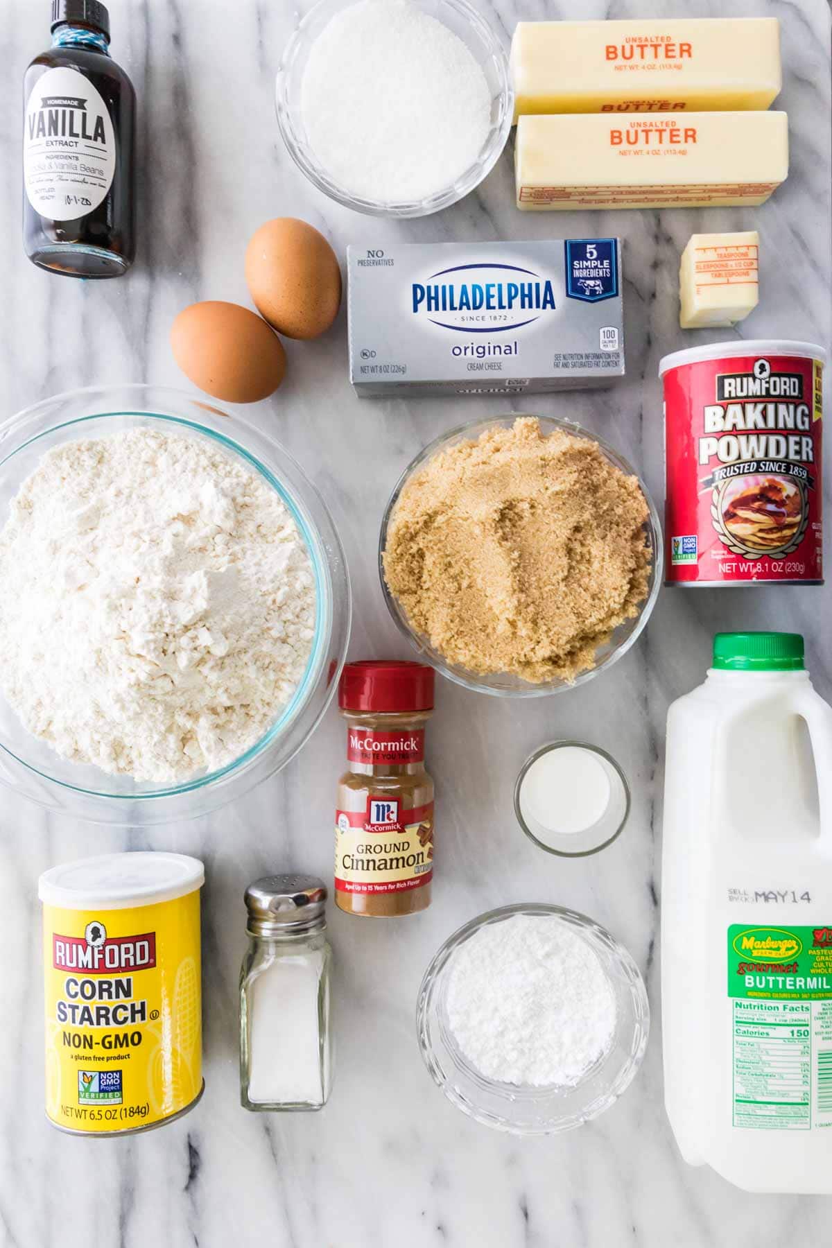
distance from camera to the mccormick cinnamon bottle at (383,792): 0.476 m
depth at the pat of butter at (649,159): 0.490 m
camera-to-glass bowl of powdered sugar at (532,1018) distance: 0.487 m
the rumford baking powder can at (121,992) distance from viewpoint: 0.461 m
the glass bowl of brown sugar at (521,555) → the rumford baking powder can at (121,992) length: 0.247 m
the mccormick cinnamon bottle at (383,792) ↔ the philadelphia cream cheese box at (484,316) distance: 0.213 m
